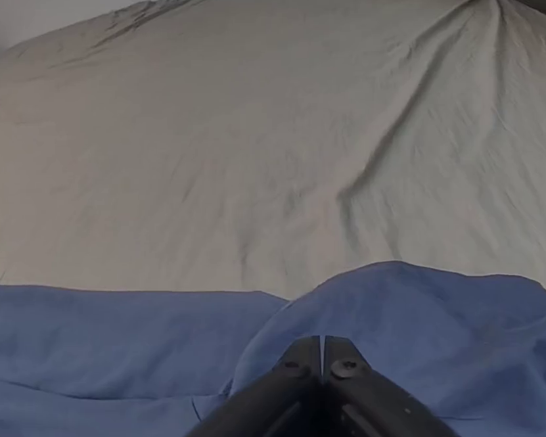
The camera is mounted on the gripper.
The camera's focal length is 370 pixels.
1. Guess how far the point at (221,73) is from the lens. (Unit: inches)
about 24.2 inches
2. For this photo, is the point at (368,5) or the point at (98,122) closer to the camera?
the point at (98,122)
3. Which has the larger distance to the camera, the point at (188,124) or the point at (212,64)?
the point at (212,64)
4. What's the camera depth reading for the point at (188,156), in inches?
about 17.6 inches
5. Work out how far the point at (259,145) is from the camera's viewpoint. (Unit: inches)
about 17.4 inches
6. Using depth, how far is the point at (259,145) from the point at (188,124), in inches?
about 5.0 inches
